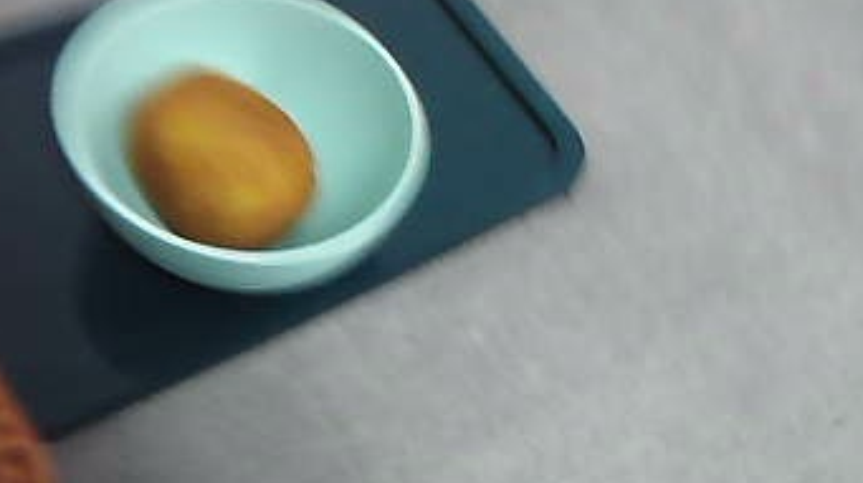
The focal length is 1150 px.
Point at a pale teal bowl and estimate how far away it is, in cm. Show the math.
Pixel: (251, 29)
Endpoints: (112, 1), (366, 254)
Size in the image = √((366 − 112)² + (254 − 1)²) = 359 px
Real size ≈ 12.7 cm
Depth = focal length × real size / size in the image = 1150 × 12.7 / 359 = 40.7 cm
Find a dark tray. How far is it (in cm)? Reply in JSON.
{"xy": [87, 330], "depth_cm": 40.3}
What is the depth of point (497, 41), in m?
0.516
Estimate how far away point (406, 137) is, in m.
0.418
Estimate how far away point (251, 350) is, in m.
0.421
